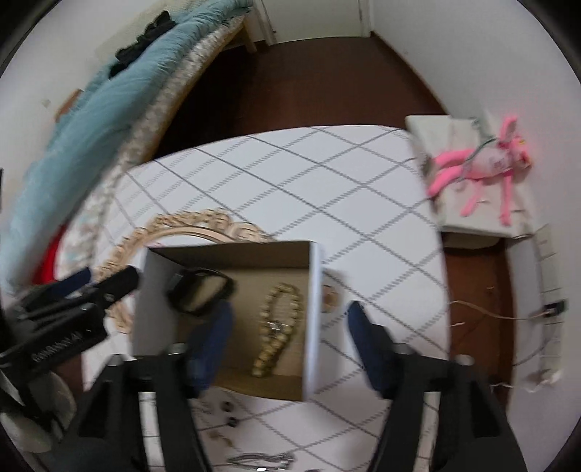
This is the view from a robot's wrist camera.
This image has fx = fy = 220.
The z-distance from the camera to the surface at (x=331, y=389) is 186mm.
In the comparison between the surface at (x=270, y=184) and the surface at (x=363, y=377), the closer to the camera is the surface at (x=363, y=377).
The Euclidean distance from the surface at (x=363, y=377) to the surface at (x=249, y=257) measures 162mm.
